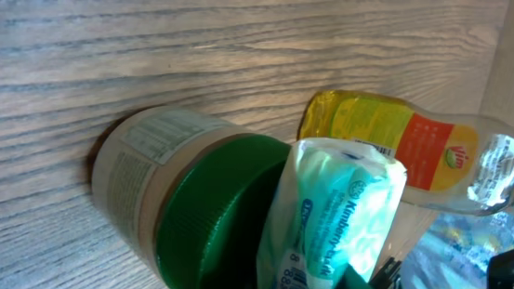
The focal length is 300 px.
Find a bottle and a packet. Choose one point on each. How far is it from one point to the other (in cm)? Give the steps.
Bottle: at (474, 177), depth ≈ 15.8 cm
Packet: at (342, 182), depth ≈ 7.3 cm
Difference across the image ≈ 8.3 cm
Depth difference = 15.8 − 7.3 = 8.5 cm
Straight-line distance = √(difference across the image² + depth difference²) = √(8.3² + 8.5²) = 11.9 cm
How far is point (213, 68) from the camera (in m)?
0.16
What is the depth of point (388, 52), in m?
0.30
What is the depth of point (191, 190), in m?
0.09
